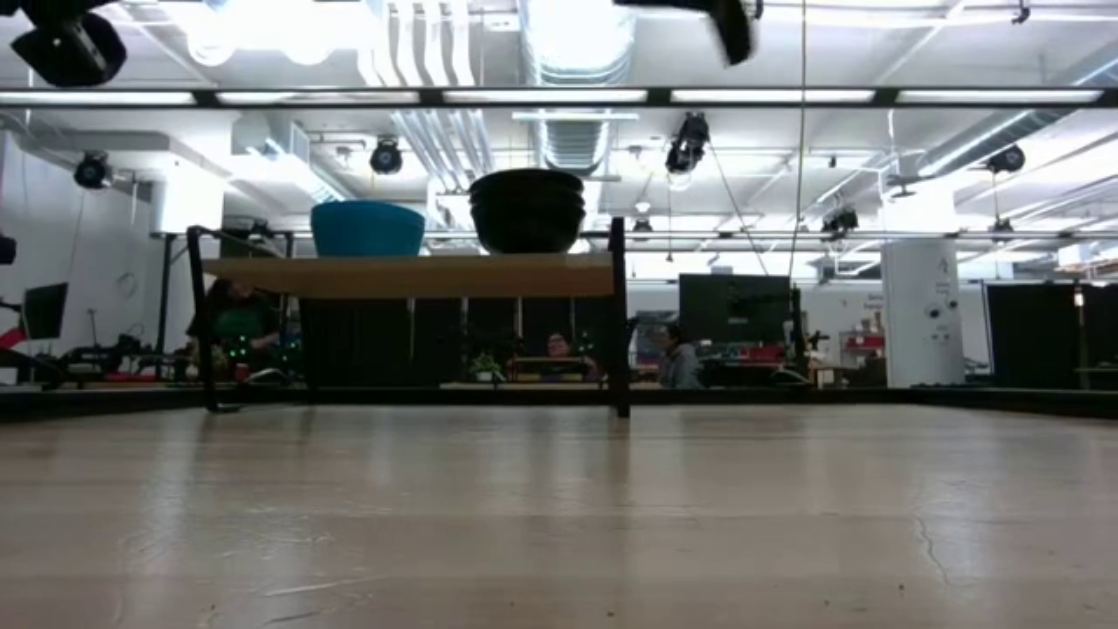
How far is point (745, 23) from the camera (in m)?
0.452
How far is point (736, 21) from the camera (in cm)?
45.9
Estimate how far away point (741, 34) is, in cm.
45.6
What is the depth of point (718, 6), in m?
0.461
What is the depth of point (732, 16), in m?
0.468
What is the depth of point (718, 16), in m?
0.469
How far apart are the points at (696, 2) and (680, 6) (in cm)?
1.2
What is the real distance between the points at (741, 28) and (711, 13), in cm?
6.1
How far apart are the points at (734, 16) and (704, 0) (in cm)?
4.7
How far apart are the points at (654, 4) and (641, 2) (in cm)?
0.9
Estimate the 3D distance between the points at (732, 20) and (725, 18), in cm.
0.7
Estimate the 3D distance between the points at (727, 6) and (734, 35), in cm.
2.3
